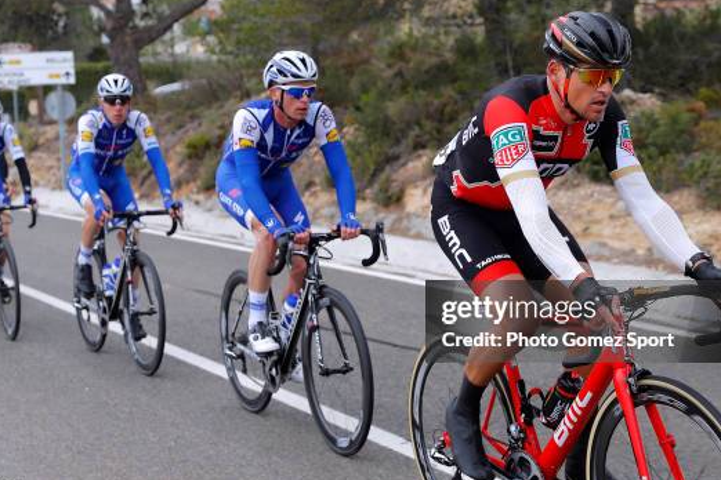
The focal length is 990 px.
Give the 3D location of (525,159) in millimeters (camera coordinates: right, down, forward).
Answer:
(604, -296, 3623)

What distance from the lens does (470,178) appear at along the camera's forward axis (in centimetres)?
406

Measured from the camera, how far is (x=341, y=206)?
221 inches

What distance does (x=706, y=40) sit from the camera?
51.2ft

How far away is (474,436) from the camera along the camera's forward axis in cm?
402

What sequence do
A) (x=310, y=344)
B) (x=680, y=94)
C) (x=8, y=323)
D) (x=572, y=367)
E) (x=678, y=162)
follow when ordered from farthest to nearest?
(x=680, y=94)
(x=678, y=162)
(x=8, y=323)
(x=310, y=344)
(x=572, y=367)

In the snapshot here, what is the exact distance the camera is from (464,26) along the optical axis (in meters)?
16.4

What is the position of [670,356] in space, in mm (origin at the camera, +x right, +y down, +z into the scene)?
(2169, 816, 6954)

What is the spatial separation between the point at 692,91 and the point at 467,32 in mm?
4002

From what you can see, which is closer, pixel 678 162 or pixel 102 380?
pixel 102 380

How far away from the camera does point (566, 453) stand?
361 centimetres

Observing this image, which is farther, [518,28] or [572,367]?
[518,28]

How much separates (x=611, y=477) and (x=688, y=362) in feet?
12.1

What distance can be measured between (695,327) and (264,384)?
3507 mm

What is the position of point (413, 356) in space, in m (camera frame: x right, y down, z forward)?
(0.39, 0.85, 7.20)

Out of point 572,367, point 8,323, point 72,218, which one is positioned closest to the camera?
point 572,367

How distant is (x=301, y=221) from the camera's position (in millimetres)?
6280

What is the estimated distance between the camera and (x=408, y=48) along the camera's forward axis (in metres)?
18.5

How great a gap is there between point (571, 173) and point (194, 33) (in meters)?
16.7

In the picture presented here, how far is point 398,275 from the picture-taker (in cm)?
1056

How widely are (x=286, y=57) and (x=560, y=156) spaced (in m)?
2.17

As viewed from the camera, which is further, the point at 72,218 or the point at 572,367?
the point at 72,218

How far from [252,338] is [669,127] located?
784cm
